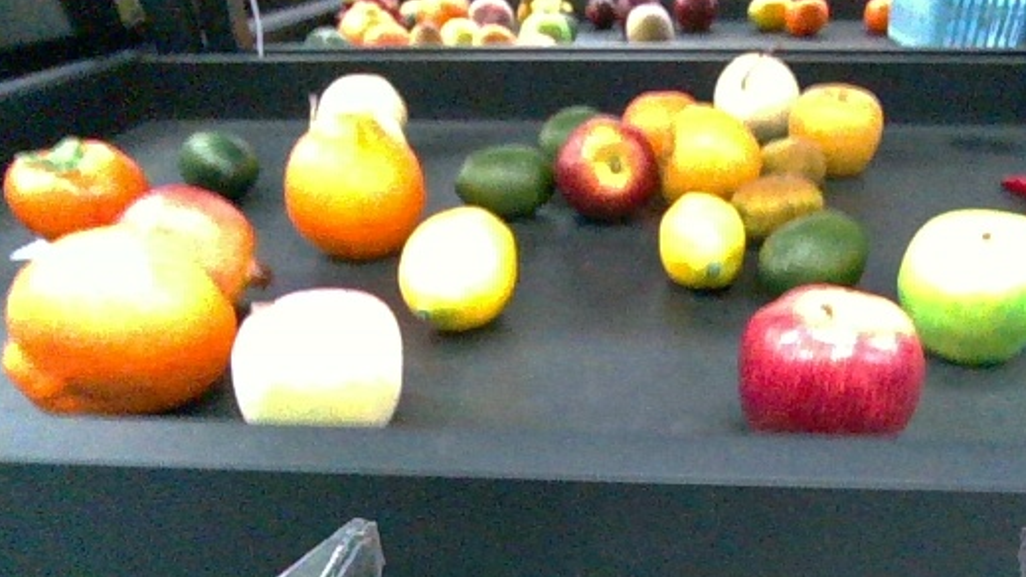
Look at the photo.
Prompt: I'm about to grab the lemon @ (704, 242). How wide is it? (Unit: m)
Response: Approximately 0.058 m.

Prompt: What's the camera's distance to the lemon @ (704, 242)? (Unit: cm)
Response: Approximately 51.2 cm.

